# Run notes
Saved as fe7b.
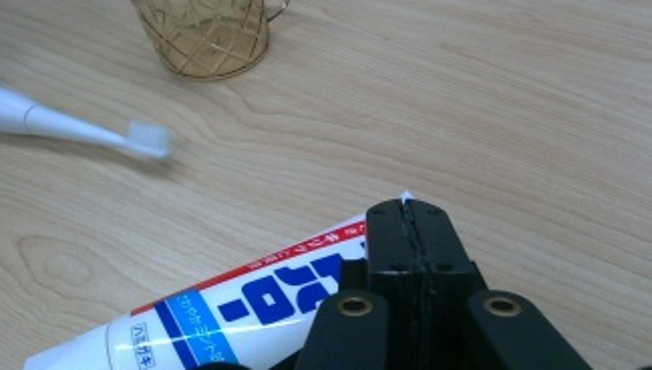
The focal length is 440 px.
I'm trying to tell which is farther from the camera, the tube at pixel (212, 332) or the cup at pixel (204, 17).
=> cup
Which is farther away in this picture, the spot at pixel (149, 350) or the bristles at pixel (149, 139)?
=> bristles at pixel (149, 139)
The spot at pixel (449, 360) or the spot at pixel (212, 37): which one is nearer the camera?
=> spot at pixel (449, 360)
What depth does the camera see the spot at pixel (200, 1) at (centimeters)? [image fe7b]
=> 24.6
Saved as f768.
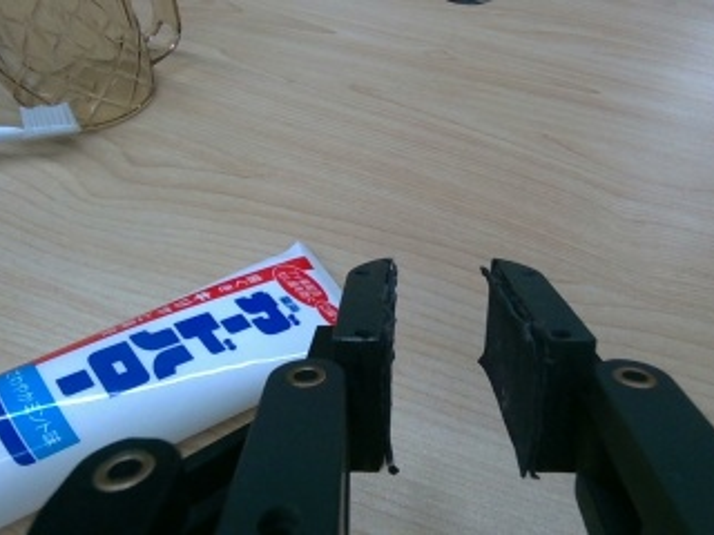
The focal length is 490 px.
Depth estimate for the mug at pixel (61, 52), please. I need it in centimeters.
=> 24.1
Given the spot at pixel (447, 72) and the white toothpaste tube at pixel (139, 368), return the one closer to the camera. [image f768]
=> white toothpaste tube at pixel (139, 368)
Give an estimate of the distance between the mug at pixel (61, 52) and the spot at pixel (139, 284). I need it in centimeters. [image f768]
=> 12.4
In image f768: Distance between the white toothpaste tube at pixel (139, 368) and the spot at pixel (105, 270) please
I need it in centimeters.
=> 7.7
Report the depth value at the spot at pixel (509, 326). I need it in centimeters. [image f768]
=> 8.5
